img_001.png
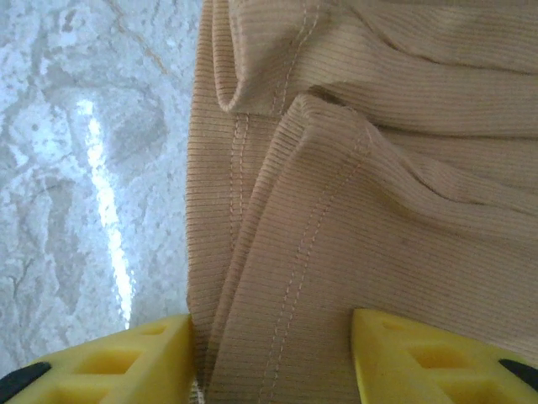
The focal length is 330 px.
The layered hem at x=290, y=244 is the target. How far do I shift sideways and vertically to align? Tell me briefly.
Slide 0.4 cm right and 2.6 cm up.
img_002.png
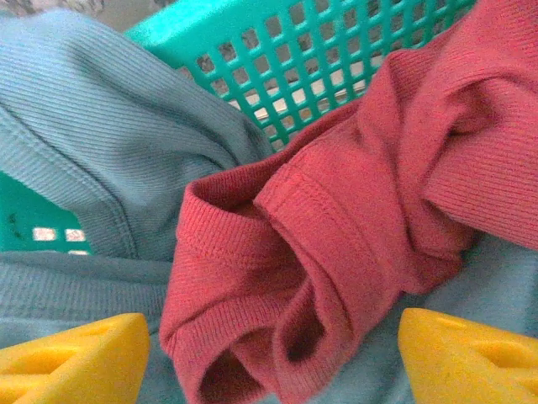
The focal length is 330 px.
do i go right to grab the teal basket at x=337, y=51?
Yep
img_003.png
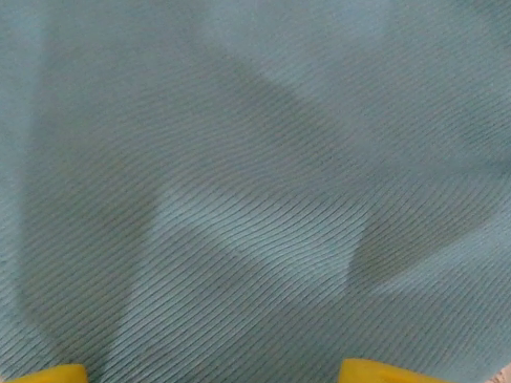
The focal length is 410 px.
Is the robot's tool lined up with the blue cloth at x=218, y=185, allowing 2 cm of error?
Nope
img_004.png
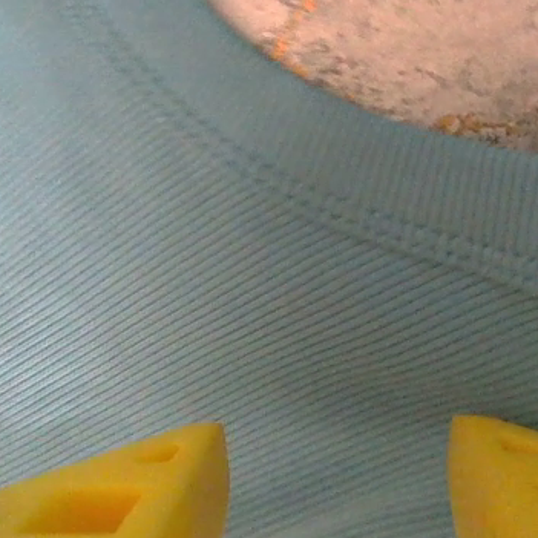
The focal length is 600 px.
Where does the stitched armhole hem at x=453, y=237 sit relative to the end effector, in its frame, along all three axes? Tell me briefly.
1.6 cm right, 3.3 cm up and 0.7 cm forward from the fingertips.
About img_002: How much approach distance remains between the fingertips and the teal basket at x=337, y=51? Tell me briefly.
9.7 cm ahead.
